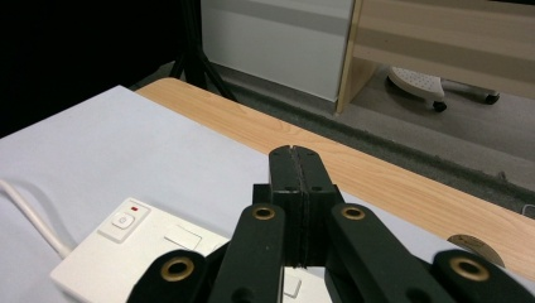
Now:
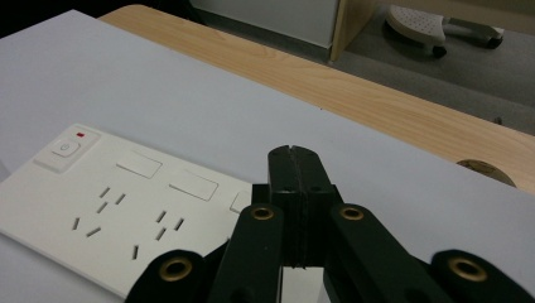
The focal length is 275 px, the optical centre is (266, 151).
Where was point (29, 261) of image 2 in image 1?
out of view
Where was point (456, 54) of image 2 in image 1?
[456, 109]
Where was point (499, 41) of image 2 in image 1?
[495, 97]
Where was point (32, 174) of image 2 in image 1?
[97, 244]
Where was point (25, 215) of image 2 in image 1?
[94, 280]
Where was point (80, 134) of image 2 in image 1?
[134, 208]
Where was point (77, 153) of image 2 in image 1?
[132, 225]
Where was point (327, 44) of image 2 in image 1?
[333, 98]
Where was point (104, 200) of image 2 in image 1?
hidden
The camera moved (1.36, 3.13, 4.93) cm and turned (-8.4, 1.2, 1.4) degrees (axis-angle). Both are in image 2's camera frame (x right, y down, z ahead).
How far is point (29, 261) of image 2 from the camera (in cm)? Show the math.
Match in image 1: out of view, so can't triangulate
Depth by eye ≈ 17.1 cm
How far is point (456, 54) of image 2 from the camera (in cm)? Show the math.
Match in image 1: (456, 109)
Lens distortion: small
Corrected for the turn = (456, 109) rotated by (8.4, -1.2, -1.4) degrees = (452, 63)
Parallax in y = 63 − 54 = 9 px, too small to triangulate
Depth by eye ≈ 146.7 cm
